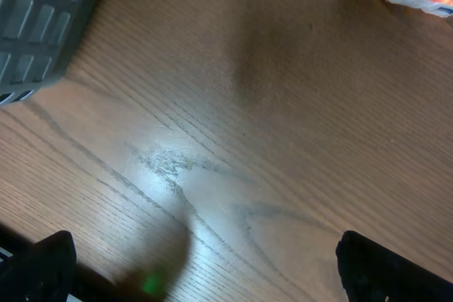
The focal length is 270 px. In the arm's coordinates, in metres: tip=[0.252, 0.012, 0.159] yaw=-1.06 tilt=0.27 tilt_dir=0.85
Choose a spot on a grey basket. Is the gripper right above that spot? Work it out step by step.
Grey basket: at (6, 41)
Where the gripper would land: (218, 152)
Error right in the picture ≈ -0.123 m
Error up in the picture ≈ 0.083 m
Picture right, in the arm's axes = (cos(yaw), sin(yaw)) = (cos(-1.06), sin(-1.06)) = (0.489, -0.872)
Picture up, in the arm's axes = (-sin(yaw), cos(yaw)) = (0.872, 0.489)
Move = error right × picture right + error up × picture up = -0.123 × (0.489, -0.872) + 0.083 × (0.872, 0.489) = (0.012, 0.148) m
Goal = tip + move = (0.252, 0.012) + (0.012, 0.148) = (0.264, 0.160) m
Length of the move = √(0.012² + 0.148²) = 0.148 m
Lined up (within 0.02 m)? 0.148 ≥ 0.02, so no
